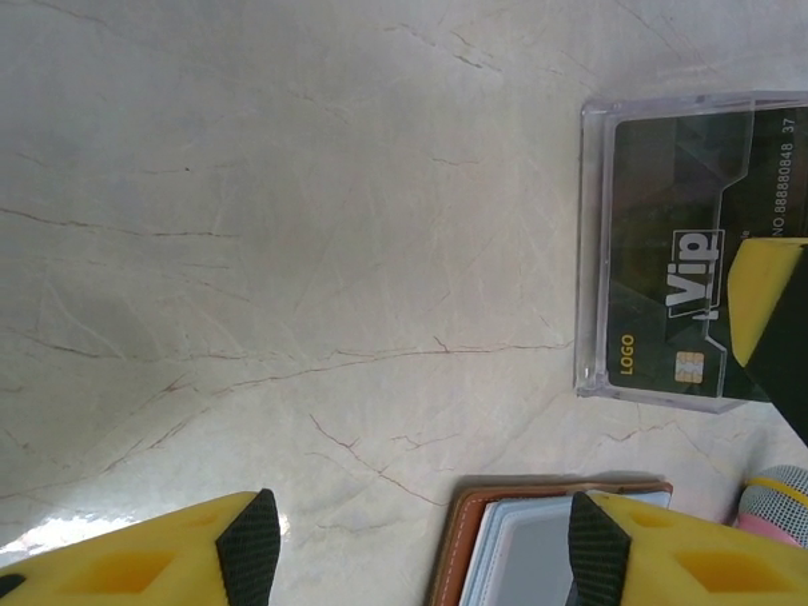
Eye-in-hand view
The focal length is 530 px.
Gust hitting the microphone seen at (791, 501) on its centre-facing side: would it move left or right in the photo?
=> Right
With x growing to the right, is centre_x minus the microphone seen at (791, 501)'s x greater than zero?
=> No
